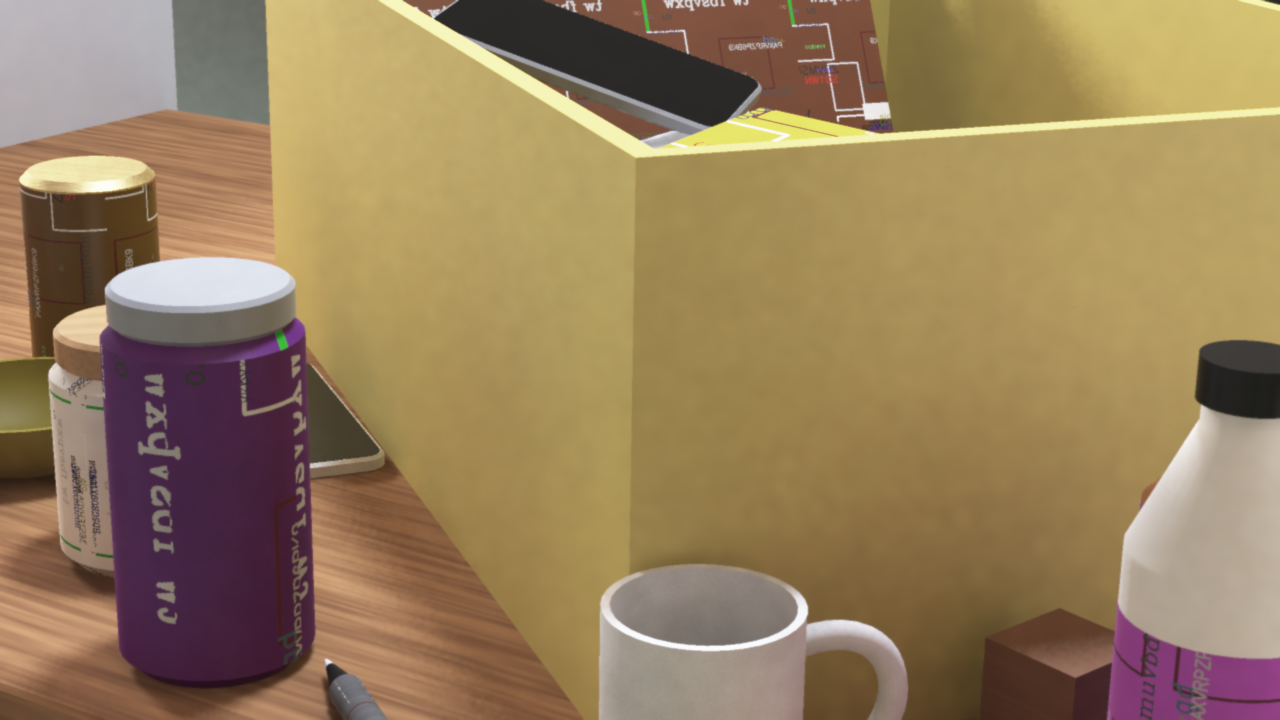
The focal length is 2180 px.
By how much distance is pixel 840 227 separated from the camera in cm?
72.7

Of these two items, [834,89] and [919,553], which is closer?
[919,553]

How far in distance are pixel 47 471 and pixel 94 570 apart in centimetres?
10.9

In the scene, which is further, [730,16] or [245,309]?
[730,16]

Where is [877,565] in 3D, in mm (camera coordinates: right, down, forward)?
(84, 73, 772)

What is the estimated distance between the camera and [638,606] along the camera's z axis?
2.404ft

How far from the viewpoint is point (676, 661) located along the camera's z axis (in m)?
0.679

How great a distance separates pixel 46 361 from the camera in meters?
1.083

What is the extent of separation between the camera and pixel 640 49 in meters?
1.081

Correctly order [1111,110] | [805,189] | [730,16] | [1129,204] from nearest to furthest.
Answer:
[805,189] → [1129,204] → [1111,110] → [730,16]

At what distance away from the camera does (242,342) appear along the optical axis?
783mm

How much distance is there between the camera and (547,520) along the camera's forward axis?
0.820 m

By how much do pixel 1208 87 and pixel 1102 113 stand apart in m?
0.096

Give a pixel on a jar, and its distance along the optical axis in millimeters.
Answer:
(208, 470), 787 millimeters

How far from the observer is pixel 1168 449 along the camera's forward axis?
31.59 inches

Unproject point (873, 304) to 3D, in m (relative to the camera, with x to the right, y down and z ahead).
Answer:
(0.079, -0.019, 0.740)

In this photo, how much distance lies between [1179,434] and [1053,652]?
0.104m

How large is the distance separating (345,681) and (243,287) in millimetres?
149
